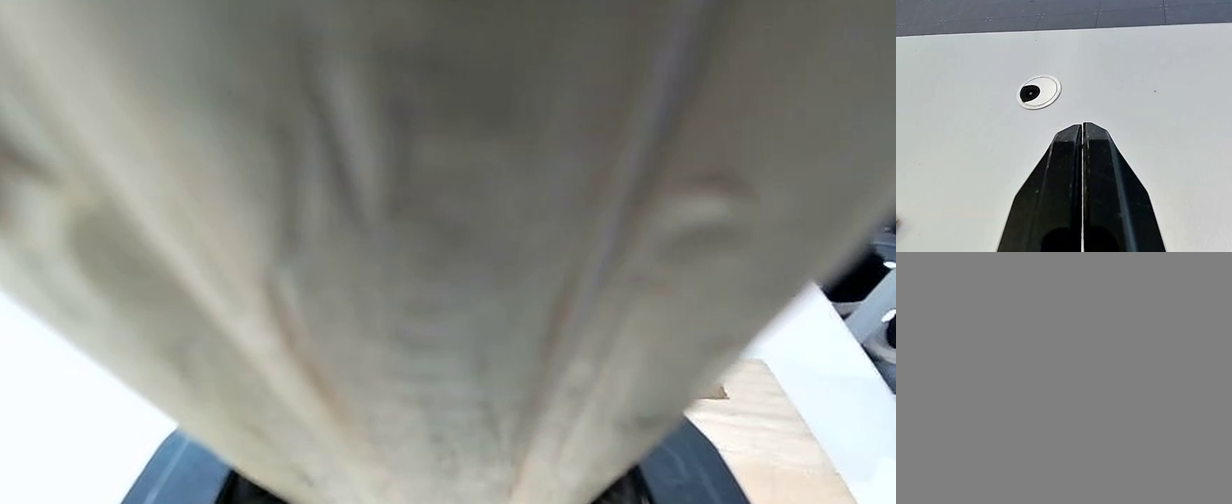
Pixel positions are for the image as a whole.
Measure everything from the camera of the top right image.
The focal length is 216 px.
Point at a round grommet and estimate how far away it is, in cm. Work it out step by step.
Location: (1038, 91)
Edges: (1018, 102), (1059, 82)
Size in the image = √((1059 - 1018)² + (102 - 82)²) = 46 px
True size ≈ 6.1 cm
Depth = focal length · true size / size in the image = 216 · 6.1 / 46 = 28.6 cm
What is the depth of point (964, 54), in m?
0.373
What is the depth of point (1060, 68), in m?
0.312
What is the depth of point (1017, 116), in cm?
27.2
